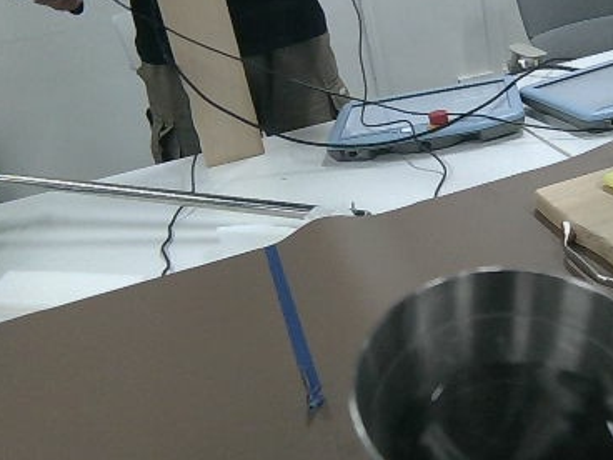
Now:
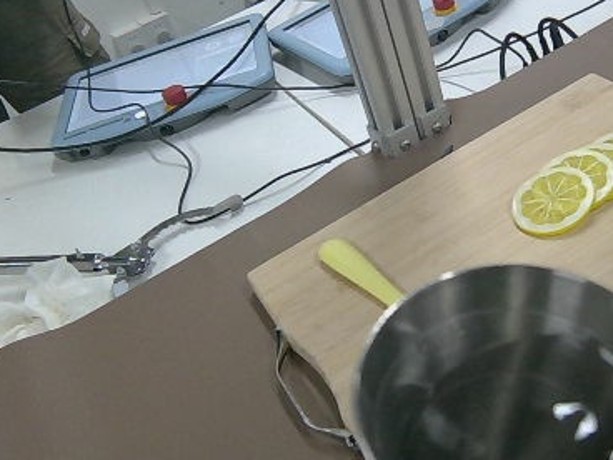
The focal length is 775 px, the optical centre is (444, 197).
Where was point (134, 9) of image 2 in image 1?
hidden
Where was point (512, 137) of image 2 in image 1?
out of view
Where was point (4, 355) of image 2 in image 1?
[318, 226]
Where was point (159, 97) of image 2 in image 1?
[424, 118]
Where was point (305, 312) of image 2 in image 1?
[591, 213]
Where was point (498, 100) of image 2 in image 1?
out of view
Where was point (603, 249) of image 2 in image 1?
out of view
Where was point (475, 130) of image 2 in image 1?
out of view
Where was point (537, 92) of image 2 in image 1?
out of view
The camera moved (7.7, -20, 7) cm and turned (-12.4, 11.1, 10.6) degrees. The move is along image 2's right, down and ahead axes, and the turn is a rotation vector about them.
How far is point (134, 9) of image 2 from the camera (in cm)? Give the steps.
In image 1: hidden, so can't triangulate
Depth ≈ 238.2 cm
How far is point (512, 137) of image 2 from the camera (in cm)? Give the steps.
In image 1: out of view, so can't triangulate
Depth ≈ 61.0 cm
